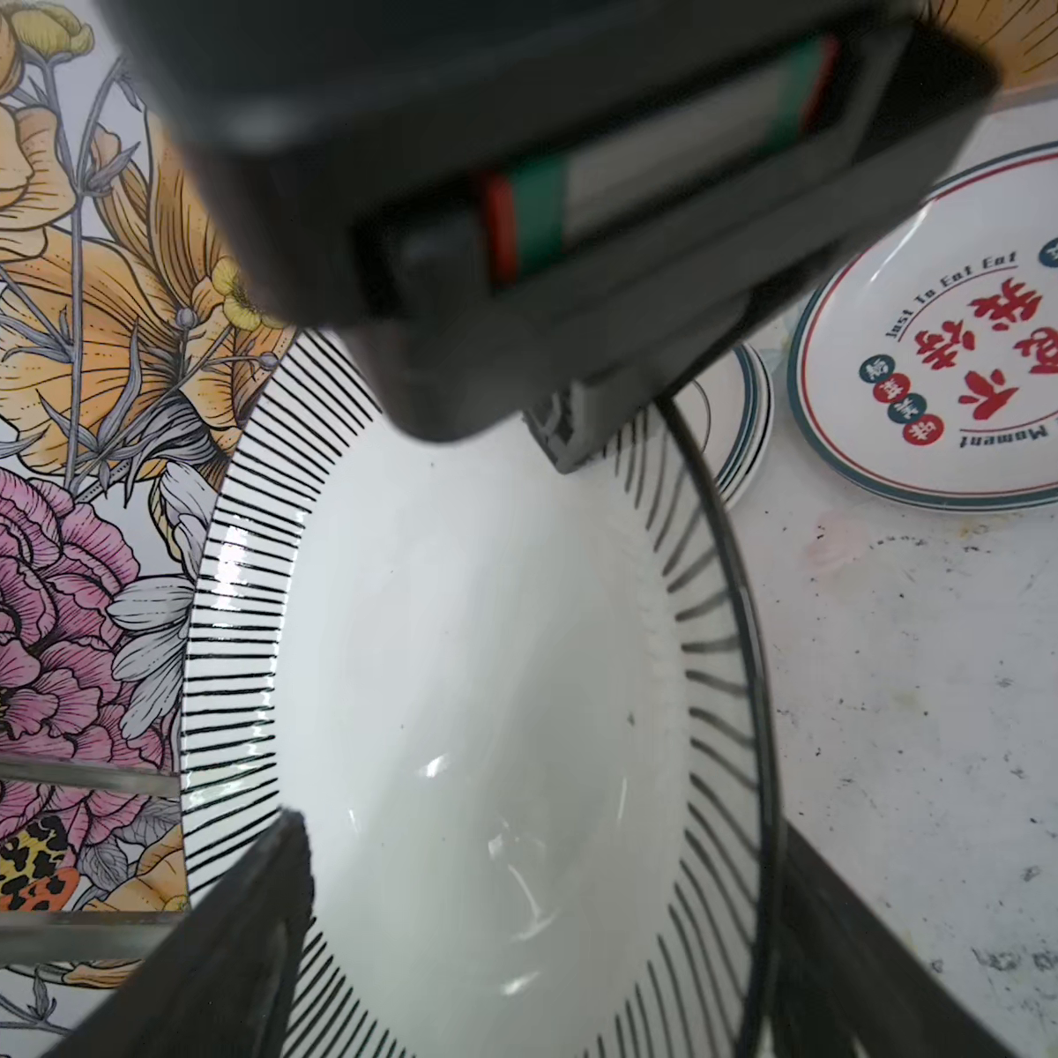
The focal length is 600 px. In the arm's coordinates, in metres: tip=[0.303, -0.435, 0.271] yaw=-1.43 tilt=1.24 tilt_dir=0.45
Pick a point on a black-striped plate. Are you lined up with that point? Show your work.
Black-striped plate: at (477, 655)
Where the gripper would land if lowered vertically: (927, 941)
Offset right in the image ≈ -0.042 m
Offset up in the image ≈ 0.054 m
Image right, in the arm's axes = (cos(yaw), sin(yaw)) = (cos(-1.43), sin(-1.43)) = (0.140, -0.990)
Image up, in the arm's axes = (-sin(yaw), cos(yaw)) = (0.990, 0.140)
Move = offset right × image right + offset up × image up = -0.042 × (0.140, -0.990) + 0.054 × (0.990, 0.140) = (0.048, 0.049) m
Target = tip + move = (0.303, -0.435) + (0.048, 0.049) = (0.351, -0.386) m
Distance to move = √(0.048² + 0.049²) = 0.069 m
Lined up (within 0.02 m)? 0.069 ≥ 0.02, so no
